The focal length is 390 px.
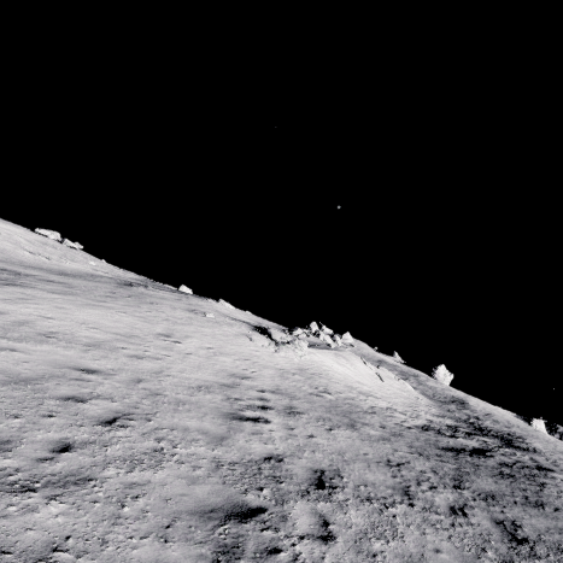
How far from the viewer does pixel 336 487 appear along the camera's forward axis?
7.56 metres

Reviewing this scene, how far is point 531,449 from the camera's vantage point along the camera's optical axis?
19990 mm

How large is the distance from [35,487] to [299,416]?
788 cm

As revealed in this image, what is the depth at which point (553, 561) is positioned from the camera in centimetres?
732

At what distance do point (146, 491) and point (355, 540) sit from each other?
3163 millimetres

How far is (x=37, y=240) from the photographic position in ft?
85.7

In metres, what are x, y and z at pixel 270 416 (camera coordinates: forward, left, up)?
(10.70, 0.30, -3.73)

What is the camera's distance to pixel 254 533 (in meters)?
5.27

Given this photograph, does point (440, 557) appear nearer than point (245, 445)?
Yes

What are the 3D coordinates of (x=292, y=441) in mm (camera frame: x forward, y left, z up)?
(9327, -258, -3853)

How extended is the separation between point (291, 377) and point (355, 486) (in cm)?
808

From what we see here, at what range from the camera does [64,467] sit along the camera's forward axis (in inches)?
212

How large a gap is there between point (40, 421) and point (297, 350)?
13970 mm

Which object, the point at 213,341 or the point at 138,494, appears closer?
the point at 138,494

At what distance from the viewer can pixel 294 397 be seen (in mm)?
13741

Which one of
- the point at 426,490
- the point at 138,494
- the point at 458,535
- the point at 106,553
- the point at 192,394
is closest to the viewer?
the point at 106,553

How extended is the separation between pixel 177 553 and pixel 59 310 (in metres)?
11.3

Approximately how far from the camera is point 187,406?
9268 millimetres

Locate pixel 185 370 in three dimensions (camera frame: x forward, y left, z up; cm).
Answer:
(1219, 303, -283)

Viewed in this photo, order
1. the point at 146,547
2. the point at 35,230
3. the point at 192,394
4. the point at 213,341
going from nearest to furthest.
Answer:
the point at 146,547 → the point at 192,394 → the point at 213,341 → the point at 35,230

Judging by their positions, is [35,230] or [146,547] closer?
[146,547]

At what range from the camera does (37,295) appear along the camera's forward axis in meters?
14.4

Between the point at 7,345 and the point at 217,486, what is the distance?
6.50 m
